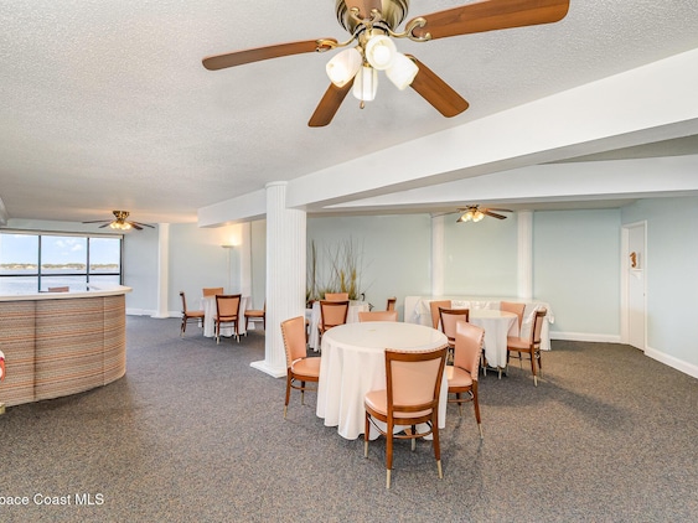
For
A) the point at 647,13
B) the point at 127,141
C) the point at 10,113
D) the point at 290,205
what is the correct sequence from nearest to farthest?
1. the point at 647,13
2. the point at 10,113
3. the point at 127,141
4. the point at 290,205

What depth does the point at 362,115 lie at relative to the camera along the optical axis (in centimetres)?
276

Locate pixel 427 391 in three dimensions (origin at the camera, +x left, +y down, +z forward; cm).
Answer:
(-53, 89, 250)

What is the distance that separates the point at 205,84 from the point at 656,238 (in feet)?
21.5

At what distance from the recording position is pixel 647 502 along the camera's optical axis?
2274mm

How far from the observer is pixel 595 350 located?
612 cm

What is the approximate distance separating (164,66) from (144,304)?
930 cm

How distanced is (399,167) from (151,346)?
5.32m

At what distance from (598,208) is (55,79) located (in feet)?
25.8

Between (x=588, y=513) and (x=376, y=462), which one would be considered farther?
(x=376, y=462)

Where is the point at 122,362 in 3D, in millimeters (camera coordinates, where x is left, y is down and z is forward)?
(2929, 1301, 4552)

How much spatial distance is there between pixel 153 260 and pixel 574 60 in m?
10.1

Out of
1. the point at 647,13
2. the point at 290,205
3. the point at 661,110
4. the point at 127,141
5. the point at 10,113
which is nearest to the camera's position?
the point at 647,13

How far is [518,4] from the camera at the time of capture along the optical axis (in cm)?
116

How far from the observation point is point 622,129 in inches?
86.7

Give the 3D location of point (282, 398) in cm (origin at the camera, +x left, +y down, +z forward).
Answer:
(72, 147, 385)

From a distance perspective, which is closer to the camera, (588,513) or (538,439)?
(588,513)

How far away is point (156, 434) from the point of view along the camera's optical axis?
299 cm

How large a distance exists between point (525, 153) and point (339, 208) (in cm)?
302

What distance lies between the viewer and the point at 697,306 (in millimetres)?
4830

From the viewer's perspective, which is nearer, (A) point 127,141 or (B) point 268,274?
(A) point 127,141

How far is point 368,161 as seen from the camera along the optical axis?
3735 mm

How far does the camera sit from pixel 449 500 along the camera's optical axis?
225 centimetres
